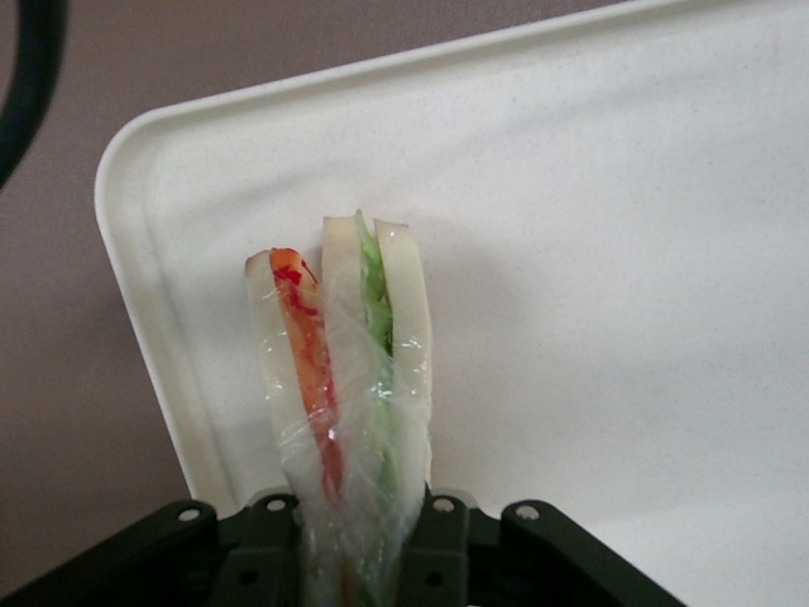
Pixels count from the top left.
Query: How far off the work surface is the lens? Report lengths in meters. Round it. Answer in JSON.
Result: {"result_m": 0.18}
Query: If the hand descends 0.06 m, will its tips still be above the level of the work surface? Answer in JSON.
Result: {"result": false}
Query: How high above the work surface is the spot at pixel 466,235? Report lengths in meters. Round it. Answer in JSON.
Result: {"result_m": 0.00}
